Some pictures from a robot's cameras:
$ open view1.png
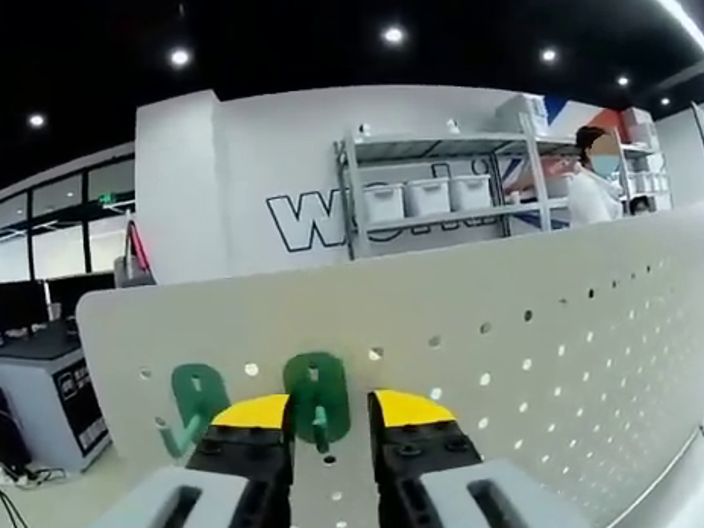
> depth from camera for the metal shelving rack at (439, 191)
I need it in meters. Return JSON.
{"estimate_m": 2.08}
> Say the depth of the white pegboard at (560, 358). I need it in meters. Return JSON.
{"estimate_m": 0.14}
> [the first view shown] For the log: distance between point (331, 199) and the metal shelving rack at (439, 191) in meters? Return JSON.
{"estimate_m": 0.90}
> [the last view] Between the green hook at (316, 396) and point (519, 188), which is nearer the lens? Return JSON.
{"estimate": "green hook at (316, 396)"}
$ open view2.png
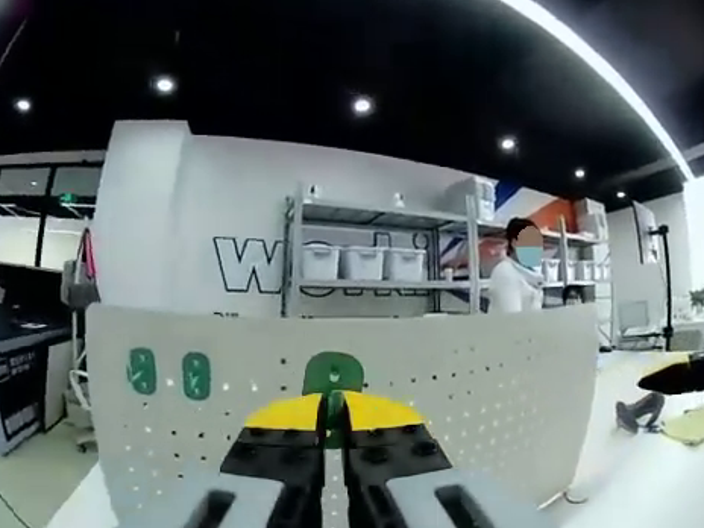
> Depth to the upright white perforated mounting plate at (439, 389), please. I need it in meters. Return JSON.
{"estimate_m": 0.32}
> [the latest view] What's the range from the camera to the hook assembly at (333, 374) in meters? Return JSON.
{"estimate_m": 0.13}
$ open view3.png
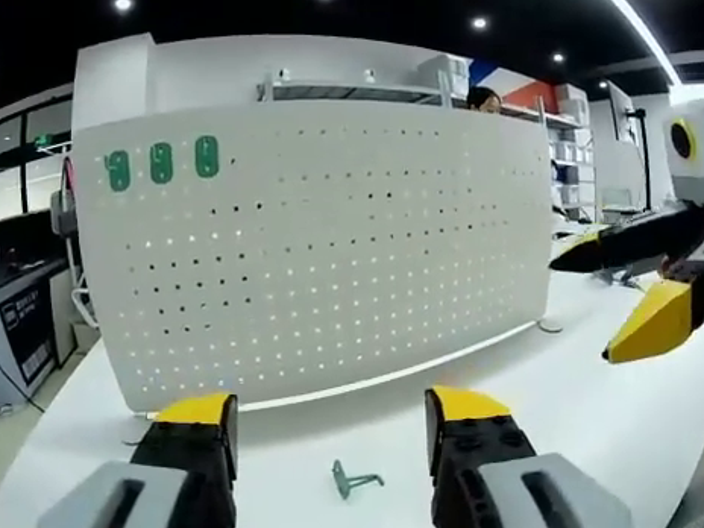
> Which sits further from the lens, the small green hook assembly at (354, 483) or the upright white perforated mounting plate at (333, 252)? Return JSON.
{"estimate": "upright white perforated mounting plate"}
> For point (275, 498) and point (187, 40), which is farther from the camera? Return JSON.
{"estimate": "point (187, 40)"}
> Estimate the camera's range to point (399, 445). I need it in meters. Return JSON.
{"estimate_m": 0.31}
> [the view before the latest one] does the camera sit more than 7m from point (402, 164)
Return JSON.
{"estimate": false}
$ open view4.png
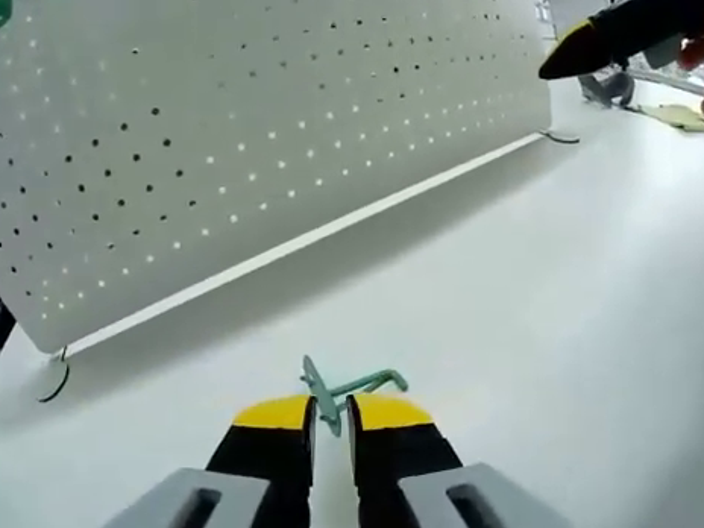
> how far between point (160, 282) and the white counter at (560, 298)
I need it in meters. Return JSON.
{"estimate_m": 0.29}
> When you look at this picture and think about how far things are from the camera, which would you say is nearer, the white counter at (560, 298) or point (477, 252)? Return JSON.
{"estimate": "white counter at (560, 298)"}
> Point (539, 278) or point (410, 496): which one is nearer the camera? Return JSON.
{"estimate": "point (410, 496)"}
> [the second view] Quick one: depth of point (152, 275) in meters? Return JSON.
{"estimate_m": 2.08}
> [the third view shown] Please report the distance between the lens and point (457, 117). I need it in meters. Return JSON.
{"estimate_m": 0.39}
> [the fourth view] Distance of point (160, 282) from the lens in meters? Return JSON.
{"estimate_m": 0.23}
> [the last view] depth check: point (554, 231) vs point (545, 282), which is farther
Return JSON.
{"estimate": "point (554, 231)"}
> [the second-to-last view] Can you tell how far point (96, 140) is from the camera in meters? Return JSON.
{"estimate_m": 0.25}
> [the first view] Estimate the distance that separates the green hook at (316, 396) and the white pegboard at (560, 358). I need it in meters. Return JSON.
{"estimate_m": 0.13}
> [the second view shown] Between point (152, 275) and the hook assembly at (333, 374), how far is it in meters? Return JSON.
{"estimate_m": 2.46}
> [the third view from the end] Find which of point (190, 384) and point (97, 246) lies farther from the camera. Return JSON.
{"estimate": "point (97, 246)"}
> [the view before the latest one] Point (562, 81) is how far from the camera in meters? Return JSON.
{"estimate_m": 3.59}
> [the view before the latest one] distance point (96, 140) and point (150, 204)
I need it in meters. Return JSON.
{"estimate_m": 0.10}
